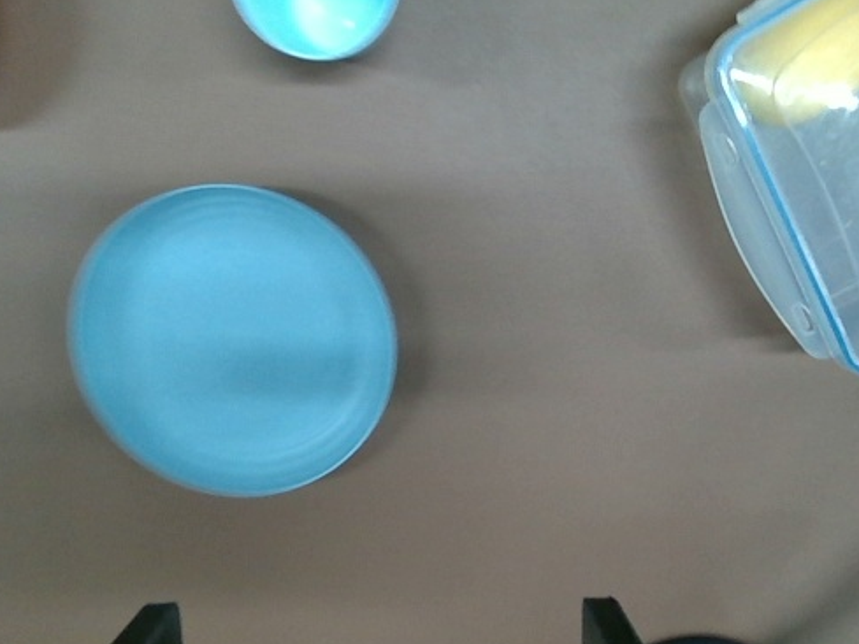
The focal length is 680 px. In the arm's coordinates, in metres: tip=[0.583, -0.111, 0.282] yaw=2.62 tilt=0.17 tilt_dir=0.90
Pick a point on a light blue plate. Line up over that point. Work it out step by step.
Light blue plate: at (236, 341)
Spot straight below the gripper: (419, 326)
Offset right in the image ≈ -0.119 m
Offset up in the image ≈ -0.008 m
Image right, in the arm's axes = (cos(yaw), sin(yaw)) = (cos(2.62), sin(2.62)) = (-0.867, 0.498)
Image up, in the arm's axes = (-sin(yaw), cos(yaw)) = (-0.498, -0.867)
Move = offset right × image right + offset up × image up = -0.119 × (-0.867, 0.498) + (-0.008) × (-0.498, -0.867) = (0.107, -0.052) m
New position = tip + move = (0.583, -0.111) + (0.107, -0.052) = (0.690, -0.163) m
Distance to move = √(0.107² + (-0.052)²) = 0.119 m
Lined up before the move (within 0.02 m)? 0.119 ≥ 0.02, so no
